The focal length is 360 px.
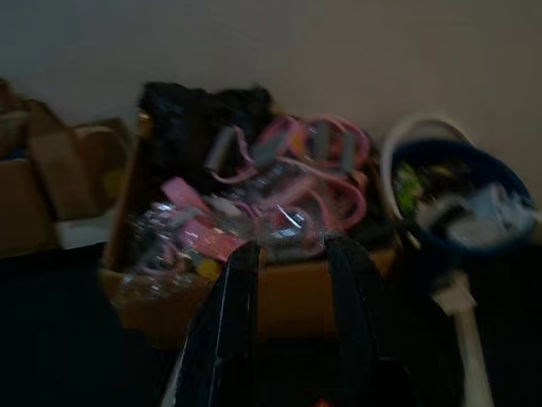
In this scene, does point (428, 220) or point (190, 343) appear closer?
point (190, 343)

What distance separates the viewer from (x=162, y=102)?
71.4 centimetres

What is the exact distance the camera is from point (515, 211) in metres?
0.661

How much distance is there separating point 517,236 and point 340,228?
313 millimetres

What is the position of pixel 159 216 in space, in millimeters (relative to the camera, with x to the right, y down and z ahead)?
(-183, 21, 597)

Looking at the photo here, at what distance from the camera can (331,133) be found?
705 millimetres

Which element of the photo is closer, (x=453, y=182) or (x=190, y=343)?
(x=190, y=343)

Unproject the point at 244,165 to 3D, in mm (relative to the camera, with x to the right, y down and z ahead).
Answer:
(-51, -72, 690)

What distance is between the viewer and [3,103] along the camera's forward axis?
84.0cm

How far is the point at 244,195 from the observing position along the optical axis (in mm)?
671

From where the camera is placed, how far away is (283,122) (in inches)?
27.60

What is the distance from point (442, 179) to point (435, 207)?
2.99 inches

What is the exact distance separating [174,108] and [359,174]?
1.242 ft

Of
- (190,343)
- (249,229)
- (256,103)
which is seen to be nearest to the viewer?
(190,343)

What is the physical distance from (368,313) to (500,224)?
701 millimetres

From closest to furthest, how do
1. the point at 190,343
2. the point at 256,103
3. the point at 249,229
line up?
the point at 190,343 → the point at 249,229 → the point at 256,103

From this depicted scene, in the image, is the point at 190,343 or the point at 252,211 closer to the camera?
the point at 190,343

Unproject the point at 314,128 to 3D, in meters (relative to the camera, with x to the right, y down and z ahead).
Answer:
(0.084, -0.144, 0.693)

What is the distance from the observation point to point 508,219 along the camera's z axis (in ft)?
2.161

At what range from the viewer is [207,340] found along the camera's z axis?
6.8 cm

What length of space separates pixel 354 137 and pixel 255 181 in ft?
0.715

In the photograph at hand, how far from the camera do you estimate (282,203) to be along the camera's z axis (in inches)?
24.83

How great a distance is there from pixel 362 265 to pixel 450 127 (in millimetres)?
782
